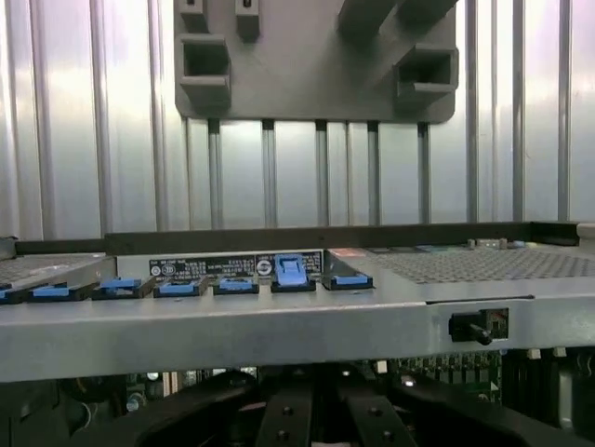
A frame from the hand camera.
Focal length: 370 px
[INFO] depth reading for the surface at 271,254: 25.8cm
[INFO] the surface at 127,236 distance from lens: 25.0cm
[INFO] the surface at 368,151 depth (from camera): 28.0cm
